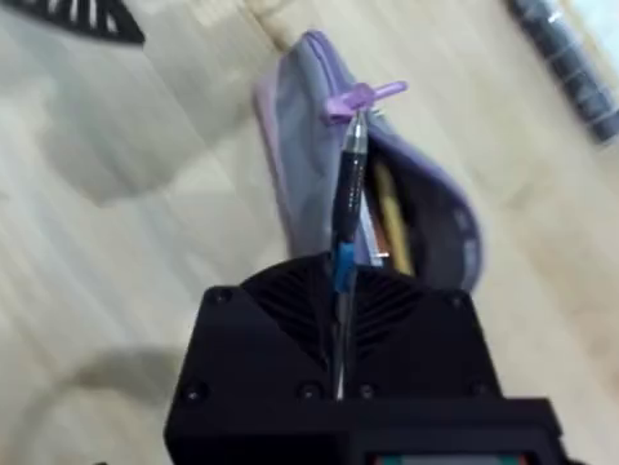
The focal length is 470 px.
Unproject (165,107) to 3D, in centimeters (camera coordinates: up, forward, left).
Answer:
(9.1, 34.9, 10.5)

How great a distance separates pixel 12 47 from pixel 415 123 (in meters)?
0.30

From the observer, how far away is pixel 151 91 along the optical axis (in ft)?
1.15

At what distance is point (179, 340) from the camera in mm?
323

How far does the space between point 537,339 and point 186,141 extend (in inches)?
12.95

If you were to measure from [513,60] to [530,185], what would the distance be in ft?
0.41

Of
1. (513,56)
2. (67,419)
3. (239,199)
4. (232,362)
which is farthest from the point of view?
(513,56)

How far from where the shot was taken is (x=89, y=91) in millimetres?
338

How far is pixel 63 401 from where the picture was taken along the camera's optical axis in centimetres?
30.0

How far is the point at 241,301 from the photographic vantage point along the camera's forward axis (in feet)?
0.53

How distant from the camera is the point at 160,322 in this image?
322mm

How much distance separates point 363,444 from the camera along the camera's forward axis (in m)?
0.10

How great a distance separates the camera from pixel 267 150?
363 millimetres

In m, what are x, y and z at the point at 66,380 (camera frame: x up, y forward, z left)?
(-0.092, 0.302, 0.151)

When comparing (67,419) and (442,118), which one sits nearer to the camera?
(67,419)

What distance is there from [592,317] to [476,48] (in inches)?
10.57

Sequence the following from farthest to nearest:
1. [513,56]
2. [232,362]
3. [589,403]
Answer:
1. [513,56]
2. [589,403]
3. [232,362]

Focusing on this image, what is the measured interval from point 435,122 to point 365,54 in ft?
0.27

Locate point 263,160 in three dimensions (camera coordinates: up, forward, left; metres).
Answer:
(0.055, 0.361, 0.035)

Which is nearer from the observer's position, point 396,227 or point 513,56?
point 396,227

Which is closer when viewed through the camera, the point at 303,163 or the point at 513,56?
the point at 303,163

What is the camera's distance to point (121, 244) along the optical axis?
325 millimetres

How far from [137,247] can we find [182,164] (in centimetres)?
6.7
